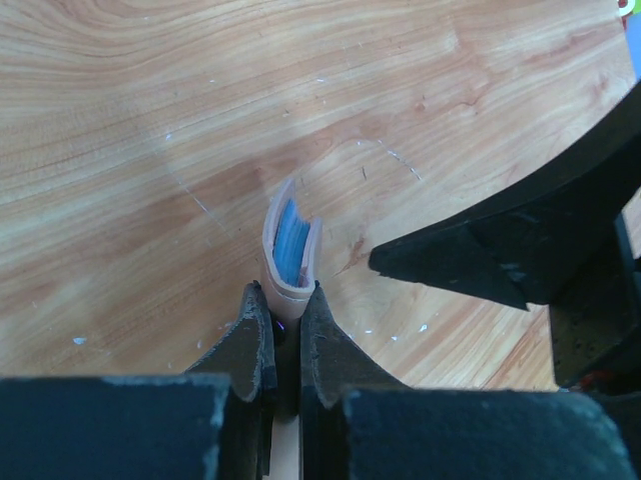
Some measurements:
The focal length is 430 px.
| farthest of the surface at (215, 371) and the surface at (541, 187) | The surface at (541, 187). |
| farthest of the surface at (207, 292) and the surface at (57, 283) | The surface at (207, 292). |
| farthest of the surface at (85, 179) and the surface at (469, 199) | The surface at (469, 199). |
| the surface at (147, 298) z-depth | 17.0 centimetres. |
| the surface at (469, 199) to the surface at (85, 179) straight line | 24.6 centimetres. |
